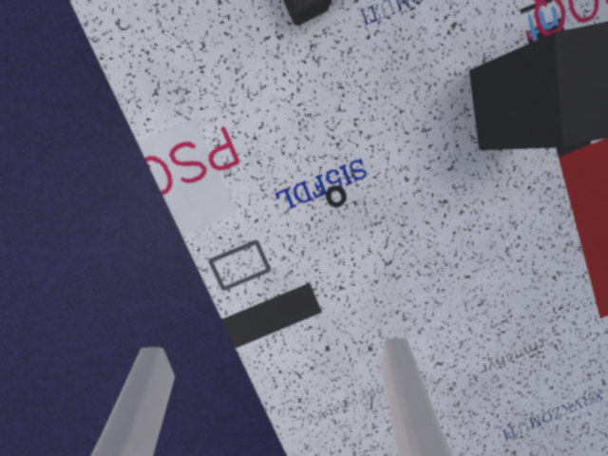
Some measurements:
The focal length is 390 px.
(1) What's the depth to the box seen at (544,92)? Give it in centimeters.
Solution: 23.2
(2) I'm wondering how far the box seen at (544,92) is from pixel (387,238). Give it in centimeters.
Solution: 14.8
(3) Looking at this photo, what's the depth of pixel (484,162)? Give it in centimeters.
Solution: 32.1
